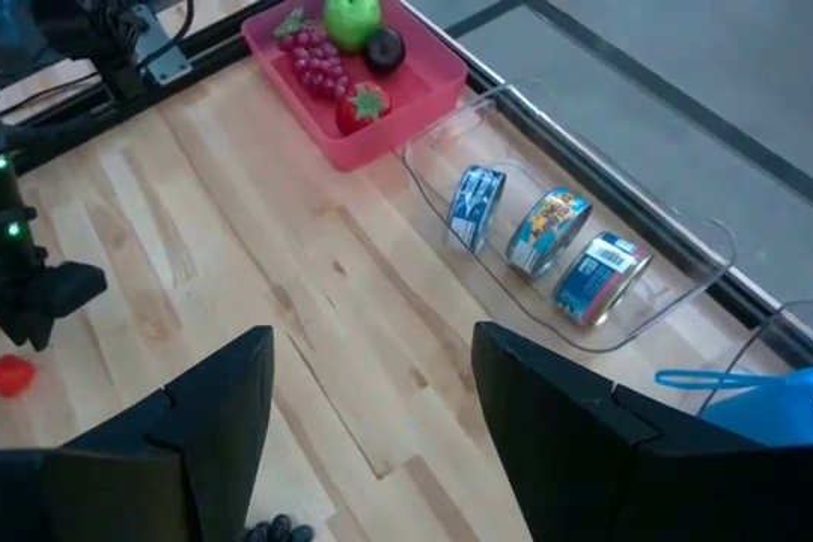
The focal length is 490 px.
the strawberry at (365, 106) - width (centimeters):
6.2
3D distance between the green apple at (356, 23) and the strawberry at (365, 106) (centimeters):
14.4
